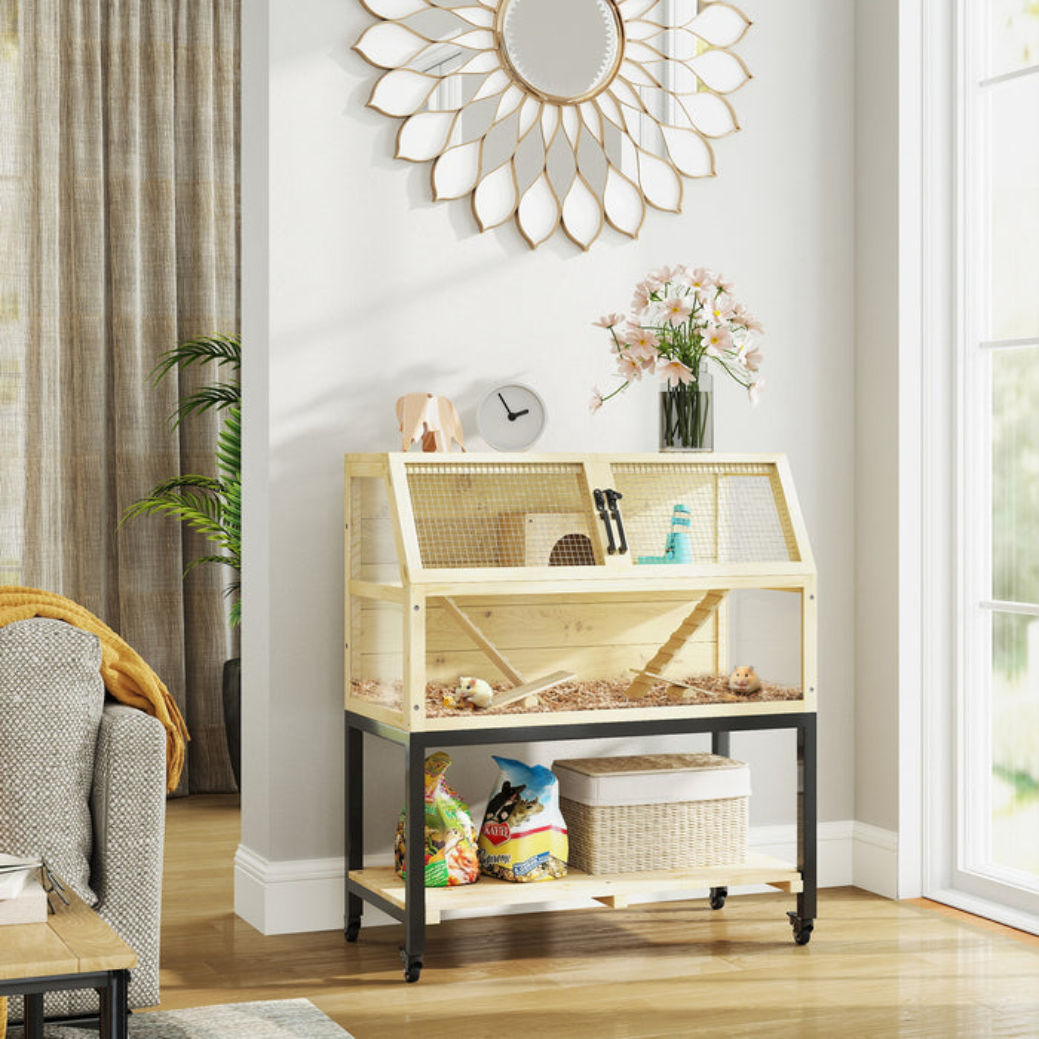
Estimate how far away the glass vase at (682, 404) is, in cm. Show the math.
Opposite edges: (704, 366), (704, 451)
Physical size ≈ 20.0 cm
Size in pixels = 451 - 366 = 85 px
Focal length ≈ 1510 px
Distance from the camera = focal length × physical size / size in pixels = 1510 × 20.0 / 85 = 355.3 cm
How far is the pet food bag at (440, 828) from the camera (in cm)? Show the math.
Opposite edges: (434, 752), (444, 887)
Physical size ≈ 29.6 cm
Size in pixels = √((444 - 434)² + (887 - 752)²) = 135 px
Distance from the camera = focal length × physical size / size in pixels = 1510 × 29.6 / 135 = 331.1 cm
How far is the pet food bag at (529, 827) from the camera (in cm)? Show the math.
Opposite edges: (519, 760), (519, 883)
Physical size ≈ 27.2 cm
Size in pixels = 883 - 760 = 123 px
Distance from the camera = focal length × physical size / size in pixels = 1510 × 27.2 / 123 = 333.9 cm
